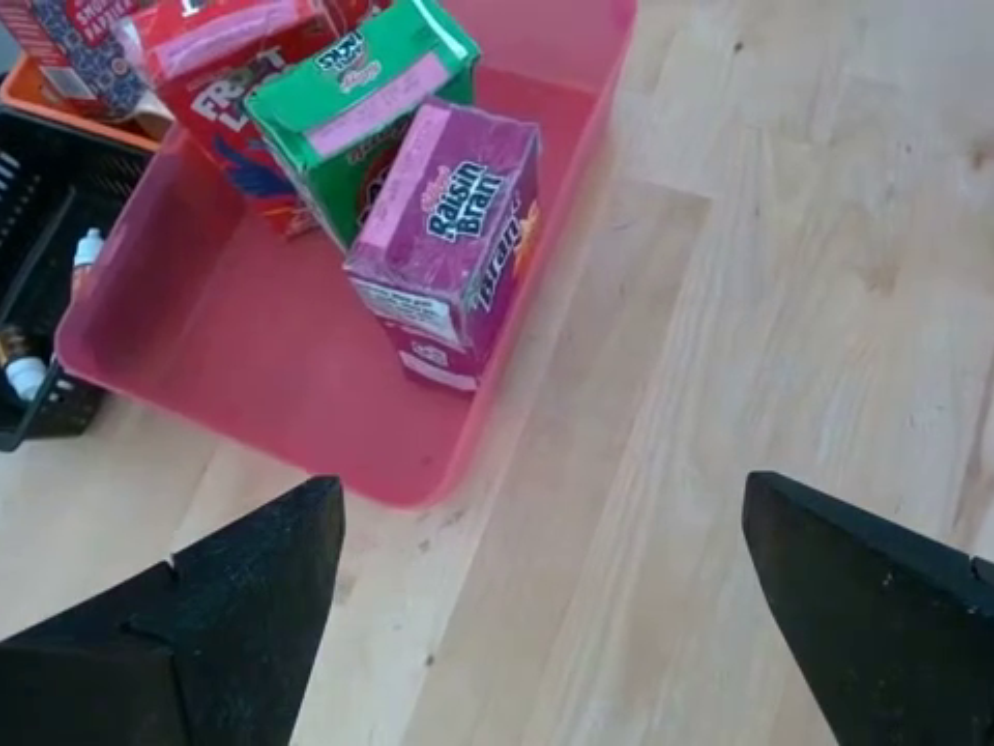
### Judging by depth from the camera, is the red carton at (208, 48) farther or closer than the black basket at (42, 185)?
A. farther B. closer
B. closer

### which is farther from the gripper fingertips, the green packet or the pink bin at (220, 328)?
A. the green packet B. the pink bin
B. the pink bin

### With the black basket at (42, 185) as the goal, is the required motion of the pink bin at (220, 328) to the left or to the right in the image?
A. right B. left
B. left

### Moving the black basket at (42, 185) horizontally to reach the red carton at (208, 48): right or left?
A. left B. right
B. right

